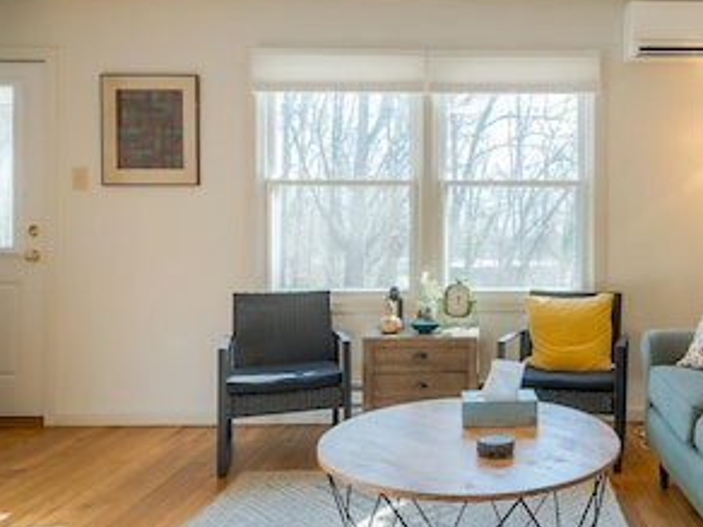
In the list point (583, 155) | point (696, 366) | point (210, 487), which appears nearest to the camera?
point (696, 366)

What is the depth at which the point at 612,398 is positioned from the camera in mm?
2993

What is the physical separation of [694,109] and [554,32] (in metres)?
0.95

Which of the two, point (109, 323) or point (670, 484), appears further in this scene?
point (109, 323)

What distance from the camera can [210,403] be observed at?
13.9 feet

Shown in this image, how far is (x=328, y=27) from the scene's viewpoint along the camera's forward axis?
13.4 feet

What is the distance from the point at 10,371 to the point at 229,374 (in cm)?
181

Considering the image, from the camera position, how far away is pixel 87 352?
4360 millimetres

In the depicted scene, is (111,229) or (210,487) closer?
(210,487)

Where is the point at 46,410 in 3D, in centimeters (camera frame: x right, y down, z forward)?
(-169, 84, 439)

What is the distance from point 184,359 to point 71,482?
99cm

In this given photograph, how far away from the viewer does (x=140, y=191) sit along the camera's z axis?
4.28 metres

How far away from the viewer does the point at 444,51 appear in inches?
154

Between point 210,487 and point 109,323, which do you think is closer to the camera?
point 210,487

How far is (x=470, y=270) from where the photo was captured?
400 centimetres

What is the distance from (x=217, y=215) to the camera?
4206 millimetres

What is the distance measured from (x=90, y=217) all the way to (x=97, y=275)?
1.11 ft

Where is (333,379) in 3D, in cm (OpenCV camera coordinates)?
(-5, 55, 334)

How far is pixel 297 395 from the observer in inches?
130

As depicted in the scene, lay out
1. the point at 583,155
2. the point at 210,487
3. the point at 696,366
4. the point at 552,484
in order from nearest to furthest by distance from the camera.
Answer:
the point at 552,484 < the point at 696,366 < the point at 210,487 < the point at 583,155

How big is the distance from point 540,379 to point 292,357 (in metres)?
1.39

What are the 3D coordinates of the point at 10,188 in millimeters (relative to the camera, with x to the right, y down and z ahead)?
(-1906, -443, 4438)

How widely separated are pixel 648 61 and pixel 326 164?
2015 millimetres
